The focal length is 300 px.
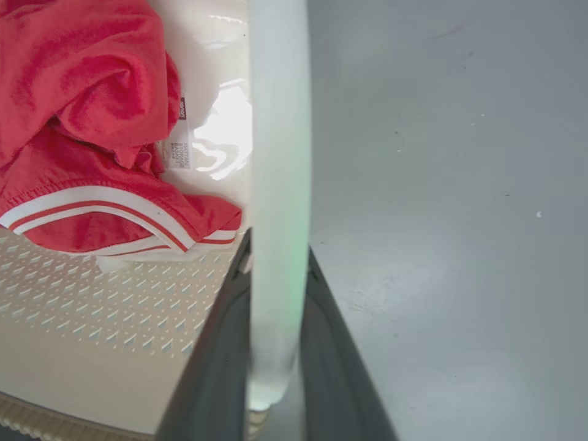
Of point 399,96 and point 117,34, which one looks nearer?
point 117,34

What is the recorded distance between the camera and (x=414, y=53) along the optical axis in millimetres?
193

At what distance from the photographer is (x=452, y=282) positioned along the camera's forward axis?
0.825 feet

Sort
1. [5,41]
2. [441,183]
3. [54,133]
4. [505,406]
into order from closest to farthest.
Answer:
[5,41] → [54,133] → [441,183] → [505,406]

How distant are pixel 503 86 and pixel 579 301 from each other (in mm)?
178

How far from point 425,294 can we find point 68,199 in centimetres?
27.8

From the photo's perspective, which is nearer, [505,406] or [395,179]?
[395,179]

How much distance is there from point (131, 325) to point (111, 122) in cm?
12.9

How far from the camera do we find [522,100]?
0.195 m

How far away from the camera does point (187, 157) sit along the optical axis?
0.236m

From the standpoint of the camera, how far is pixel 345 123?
0.711 feet

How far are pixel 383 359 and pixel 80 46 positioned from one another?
332mm

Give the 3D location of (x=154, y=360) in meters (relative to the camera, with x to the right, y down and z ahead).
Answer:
(-0.081, 0.081, 0.167)

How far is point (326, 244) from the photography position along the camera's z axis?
0.256 m

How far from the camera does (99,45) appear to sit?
0.491 ft

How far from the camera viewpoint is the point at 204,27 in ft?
0.657

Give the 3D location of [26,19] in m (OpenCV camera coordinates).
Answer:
(-0.140, -0.106, 0.140)

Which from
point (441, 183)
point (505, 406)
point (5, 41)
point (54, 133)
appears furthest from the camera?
point (505, 406)

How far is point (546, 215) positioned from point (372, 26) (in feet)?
0.576

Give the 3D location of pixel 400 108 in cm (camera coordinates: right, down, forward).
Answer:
(7.1, -7.5, 20.7)

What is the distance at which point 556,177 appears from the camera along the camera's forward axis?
20.9 centimetres

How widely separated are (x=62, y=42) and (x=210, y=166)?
0.119 metres
